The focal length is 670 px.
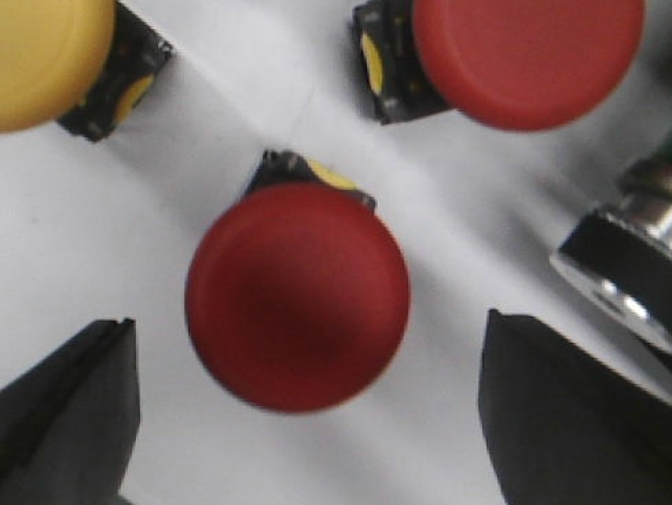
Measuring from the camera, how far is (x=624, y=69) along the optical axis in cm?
11.4

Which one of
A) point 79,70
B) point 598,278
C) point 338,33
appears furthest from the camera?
point 338,33

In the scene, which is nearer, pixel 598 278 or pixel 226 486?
pixel 598 278

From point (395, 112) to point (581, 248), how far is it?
0.047 metres

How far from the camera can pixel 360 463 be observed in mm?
201

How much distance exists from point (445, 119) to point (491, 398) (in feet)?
0.301

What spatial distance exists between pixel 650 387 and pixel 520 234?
0.062 meters

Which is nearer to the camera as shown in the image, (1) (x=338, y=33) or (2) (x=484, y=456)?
(1) (x=338, y=33)

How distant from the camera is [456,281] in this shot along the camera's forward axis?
0.639 ft

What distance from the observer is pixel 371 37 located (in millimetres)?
142

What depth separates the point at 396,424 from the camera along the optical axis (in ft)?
0.657

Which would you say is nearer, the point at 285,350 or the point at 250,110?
the point at 285,350

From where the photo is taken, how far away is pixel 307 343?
115 mm

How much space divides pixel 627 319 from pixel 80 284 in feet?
0.441

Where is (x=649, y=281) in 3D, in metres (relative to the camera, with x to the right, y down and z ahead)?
(0.055, 0.005, 0.123)

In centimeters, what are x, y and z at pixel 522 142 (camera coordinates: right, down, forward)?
(5.2, -3.1, 18.9)

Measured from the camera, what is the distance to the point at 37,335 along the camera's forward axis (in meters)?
0.183

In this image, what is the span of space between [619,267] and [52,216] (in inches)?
5.42

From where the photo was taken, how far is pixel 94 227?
180 mm

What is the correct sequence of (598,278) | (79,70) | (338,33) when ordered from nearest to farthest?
(79,70) → (598,278) → (338,33)

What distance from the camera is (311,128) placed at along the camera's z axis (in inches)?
7.17

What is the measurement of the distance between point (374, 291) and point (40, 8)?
6.9 centimetres

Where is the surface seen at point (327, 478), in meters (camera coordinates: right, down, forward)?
(-0.003, 0.065, 0.201)
